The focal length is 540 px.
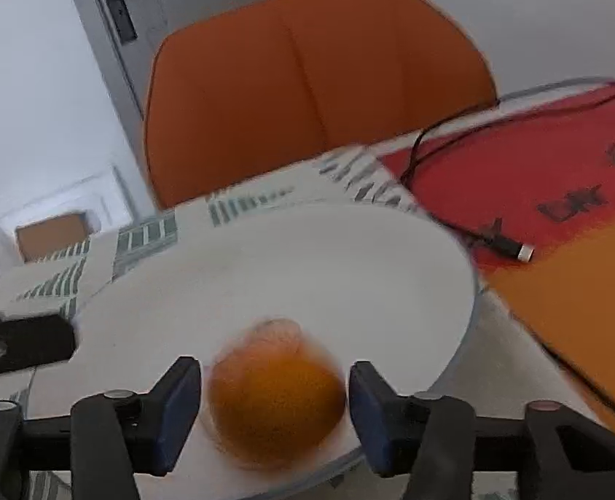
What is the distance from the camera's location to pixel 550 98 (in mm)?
506

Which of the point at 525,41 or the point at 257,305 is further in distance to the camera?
the point at 525,41

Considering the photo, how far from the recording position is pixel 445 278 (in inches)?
8.74

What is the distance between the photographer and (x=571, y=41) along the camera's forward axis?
2.652 ft

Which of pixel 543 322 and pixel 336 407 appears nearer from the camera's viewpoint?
pixel 336 407

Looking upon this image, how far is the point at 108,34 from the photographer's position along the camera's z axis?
4.762 ft

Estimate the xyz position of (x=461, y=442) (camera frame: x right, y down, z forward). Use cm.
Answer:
(2.5, 3.0, 8.0)

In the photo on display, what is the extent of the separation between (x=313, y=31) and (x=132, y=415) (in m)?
0.715

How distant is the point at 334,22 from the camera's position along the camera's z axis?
0.720m

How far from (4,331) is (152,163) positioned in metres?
0.527

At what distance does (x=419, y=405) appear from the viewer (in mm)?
99

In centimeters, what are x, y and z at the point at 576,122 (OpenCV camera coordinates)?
(23.5, -10.9, 42.3)

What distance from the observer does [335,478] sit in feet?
0.617

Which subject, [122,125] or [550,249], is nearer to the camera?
[550,249]

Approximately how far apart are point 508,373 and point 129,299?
20.1cm

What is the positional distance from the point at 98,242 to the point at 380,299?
1.049 feet

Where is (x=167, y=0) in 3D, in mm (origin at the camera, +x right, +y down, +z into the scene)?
(-406, -741, 1456)

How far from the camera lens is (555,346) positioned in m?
0.216

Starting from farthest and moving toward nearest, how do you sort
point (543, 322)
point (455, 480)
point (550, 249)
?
1. point (550, 249)
2. point (543, 322)
3. point (455, 480)

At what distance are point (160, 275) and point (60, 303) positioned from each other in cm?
12.7

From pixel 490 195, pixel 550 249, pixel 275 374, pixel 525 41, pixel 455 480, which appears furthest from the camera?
pixel 525 41

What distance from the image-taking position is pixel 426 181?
1.337 ft

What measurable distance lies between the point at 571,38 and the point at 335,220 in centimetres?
76.0
